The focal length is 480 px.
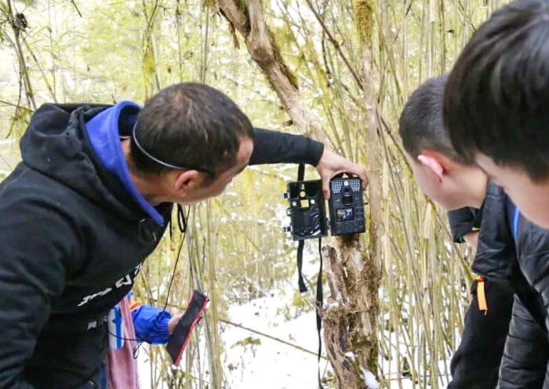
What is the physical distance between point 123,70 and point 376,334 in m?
1.26

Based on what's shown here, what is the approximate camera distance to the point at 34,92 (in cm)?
131

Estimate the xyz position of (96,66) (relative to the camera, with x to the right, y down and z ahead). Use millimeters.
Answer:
(-623, -448, 1684)

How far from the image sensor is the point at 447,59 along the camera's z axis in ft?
4.35

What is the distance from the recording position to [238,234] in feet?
8.29

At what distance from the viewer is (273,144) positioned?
2.87 feet

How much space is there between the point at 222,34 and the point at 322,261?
1.02 metres

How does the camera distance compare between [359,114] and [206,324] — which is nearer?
[359,114]

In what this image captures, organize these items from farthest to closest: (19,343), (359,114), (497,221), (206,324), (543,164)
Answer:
(206,324), (359,114), (497,221), (19,343), (543,164)

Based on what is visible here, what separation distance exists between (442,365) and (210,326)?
867 mm

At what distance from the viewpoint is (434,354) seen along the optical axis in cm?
119

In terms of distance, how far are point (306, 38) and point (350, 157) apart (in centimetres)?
29

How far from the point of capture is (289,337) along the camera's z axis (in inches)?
96.6

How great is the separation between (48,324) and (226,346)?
1875mm

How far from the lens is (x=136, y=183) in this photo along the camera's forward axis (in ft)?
2.31

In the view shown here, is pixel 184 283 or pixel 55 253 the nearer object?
pixel 55 253

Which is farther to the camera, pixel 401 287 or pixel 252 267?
pixel 252 267

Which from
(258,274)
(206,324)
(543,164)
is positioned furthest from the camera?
(258,274)

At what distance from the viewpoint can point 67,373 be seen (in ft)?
2.40

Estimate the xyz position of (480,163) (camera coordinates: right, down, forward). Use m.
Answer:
(0.15, -0.02, 0.36)

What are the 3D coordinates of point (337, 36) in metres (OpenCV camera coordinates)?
(0.18, -0.45, 1.37)

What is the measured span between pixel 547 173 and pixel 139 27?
1.43 meters

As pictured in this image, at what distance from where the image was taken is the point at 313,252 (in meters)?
2.95
